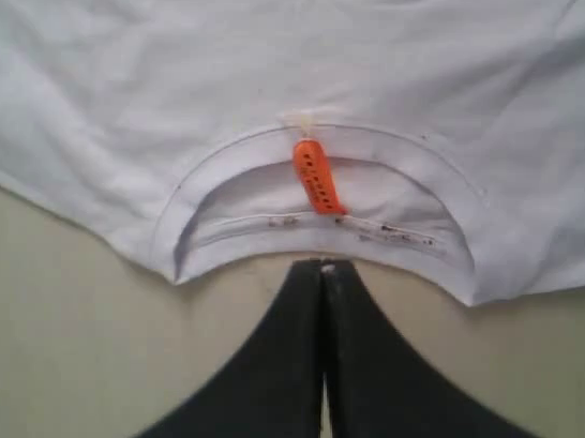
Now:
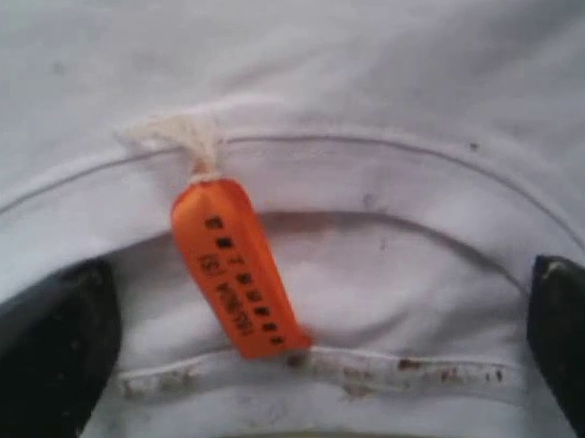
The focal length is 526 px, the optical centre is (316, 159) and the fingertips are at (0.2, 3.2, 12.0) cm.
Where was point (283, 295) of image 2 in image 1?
[333, 190]
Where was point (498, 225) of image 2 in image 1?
[432, 174]
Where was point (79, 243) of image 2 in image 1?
[258, 160]
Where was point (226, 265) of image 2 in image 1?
[310, 172]
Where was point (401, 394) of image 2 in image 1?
[383, 243]
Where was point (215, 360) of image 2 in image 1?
[306, 215]
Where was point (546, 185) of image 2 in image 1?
[456, 159]
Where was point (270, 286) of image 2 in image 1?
[327, 184]
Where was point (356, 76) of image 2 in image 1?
[374, 101]
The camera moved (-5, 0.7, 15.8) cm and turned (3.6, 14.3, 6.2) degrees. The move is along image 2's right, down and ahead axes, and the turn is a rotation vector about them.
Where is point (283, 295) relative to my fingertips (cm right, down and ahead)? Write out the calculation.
Same point in image 1: (333, 190)
Lens distortion: small
Corrected for the turn = (333, 190) rotated by (-3.6, -14.3, -6.2) degrees = (205, 230)
Shift in x = 205 - 283 = -78 px
Pixels from centre = 205 - 316 = -111 px
Depth = (focal length × move right - pixels from centre × move ahead) / shift = (526 × (-5) - (-111) × 15.8) / (-78) = (-2630 - (-1753.8)) / (-78) = -876.2 / (-78) = 11.2 cm
Right of the camera = (x - centre x) × depth / focal length = (283 - 316) × 11.2 / 526 = -0.7 cm
Down from the camera = (y - centre y) × depth / focal length = (295 - 159) × 11.2 / 526 = 2.9 cm
Offset = (right, down, depth) - fingertips = (-0.7, 2.9, 11.2) - (0.2, 3.2, 12.0) = (-0.9, -0.3, -0.8) cm
Between the fingers? yes
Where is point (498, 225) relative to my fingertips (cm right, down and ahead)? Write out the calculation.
Same point in image 1: (432, 174)
Lens distortion: small
Corrected for the turn = (432, 174) rotated by (-3.6, -14.3, -6.2) degrees = (302, 201)
Shift in x = 302 - 498 = -196 px
Pixels from centre = 302 - 316 = -14 px
Depth = (focal length × move right - pixels from centre × move ahead) / shift = (526 × (-5) - (-14) × 15.8) / (-196) = (-2630 - (-221.2)) / (-196) = -2408.8 / (-196) = 12.3 cm
Right of the camera = (x - centre x) × depth / focal length = (498 - 316) × 12.3 / 526 = 4.3 cm
Down from the camera = (y - centre y) × depth / focal length = (225 - 159) × 12.3 / 526 = 1.5 cm
Offset = (right, down, depth) - fingertips = (4.3, 1.5, 12.3) - (0.2, 3.2, 12.0) = (4.1, -1.7, 0.3) cm
Between the fingers? maybe
